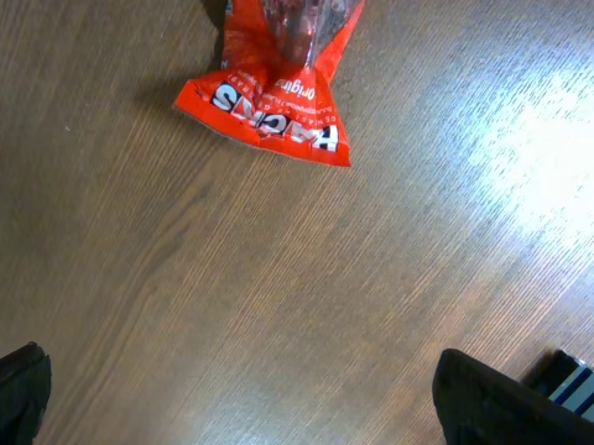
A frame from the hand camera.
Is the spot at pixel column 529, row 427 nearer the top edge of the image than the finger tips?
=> No.
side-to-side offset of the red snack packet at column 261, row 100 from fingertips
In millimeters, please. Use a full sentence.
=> The sideways correction needed to align the end effector with the red snack packet at column 261, row 100 is 12 millimetres right.
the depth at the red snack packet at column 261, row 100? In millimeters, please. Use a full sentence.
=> The red snack packet at column 261, row 100 lies at roughly 244 millimetres from the camera.
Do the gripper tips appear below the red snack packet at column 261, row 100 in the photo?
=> Yes.
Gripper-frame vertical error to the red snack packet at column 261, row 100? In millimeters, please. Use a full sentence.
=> Seen from the wrist camera, the red snack packet at column 261, row 100 sits off the gripper axis vertically, at 37 millimetres up.
